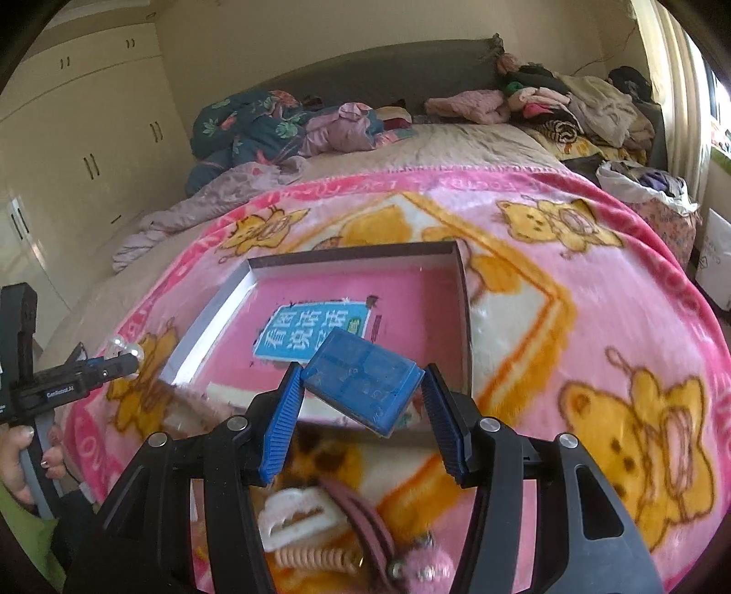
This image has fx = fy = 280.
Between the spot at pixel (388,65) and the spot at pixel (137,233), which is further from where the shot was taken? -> the spot at pixel (388,65)
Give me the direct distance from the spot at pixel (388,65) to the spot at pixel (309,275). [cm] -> ~185.5 cm
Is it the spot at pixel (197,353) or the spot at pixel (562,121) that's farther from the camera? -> the spot at pixel (562,121)
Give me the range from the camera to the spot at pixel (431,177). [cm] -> ~59.7 cm
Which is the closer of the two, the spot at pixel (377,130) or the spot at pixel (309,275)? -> the spot at pixel (309,275)
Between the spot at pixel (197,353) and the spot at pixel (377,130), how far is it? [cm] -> ~118.0 cm
